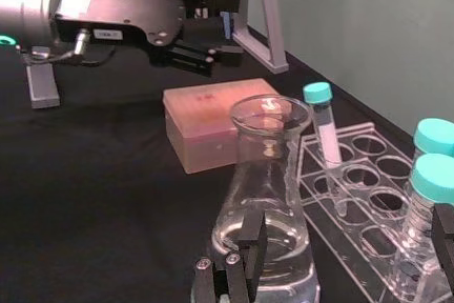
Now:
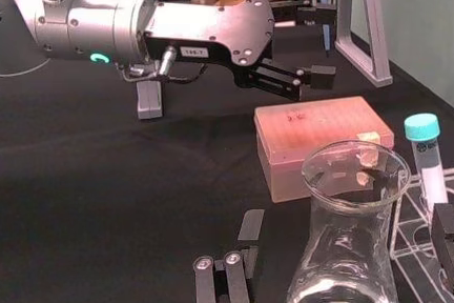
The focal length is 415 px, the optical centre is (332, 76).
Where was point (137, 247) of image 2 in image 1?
[52, 222]
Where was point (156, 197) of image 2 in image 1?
[65, 178]
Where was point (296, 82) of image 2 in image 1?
[209, 60]
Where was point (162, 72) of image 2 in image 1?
[78, 52]
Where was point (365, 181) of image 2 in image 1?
[277, 124]
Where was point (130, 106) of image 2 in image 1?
[22, 96]
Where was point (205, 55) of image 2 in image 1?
[119, 37]
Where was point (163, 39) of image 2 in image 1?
[75, 22]
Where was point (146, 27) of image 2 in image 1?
[57, 10]
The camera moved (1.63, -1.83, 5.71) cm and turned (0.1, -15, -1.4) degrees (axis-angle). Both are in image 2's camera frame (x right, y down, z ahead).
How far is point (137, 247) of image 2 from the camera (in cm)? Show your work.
Same point in image 1: (52, 222)
Lens distortion: small
Without the rotation = (52, 222) rotated by (-0.1, 15, 1.4) degrees = (186, 200)
Shift in x = 186 - 137 = 49 px
Pixels from centre = 186 - 332 = -146 px
Depth = (focal length · move right - pixels from centre · move ahead) / shift = (415 · 1.63 - (-146) · 5.71) / 49 = (676.45 - (-833.66)) / 49 = 1510.11 / 49 = 30.8 cm
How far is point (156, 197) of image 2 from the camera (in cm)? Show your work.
Same point in image 1: (65, 178)
Lens distortion: small
Without the rotation = (65, 178) rotated by (-0.1, 15, 1.4) degrees = (197, 162)
Shift in x = 197 - 156 = 41 px
Pixels from centre = 197 - 332 = -135 px
Depth = (focal length · move right - pixels from centre · move ahead) / shift = (415 · 1.63 - (-135) · 5.71) / 41 = (676.45 - (-770.85)) / 41 = 1447.3 / 41 = 35.3 cm
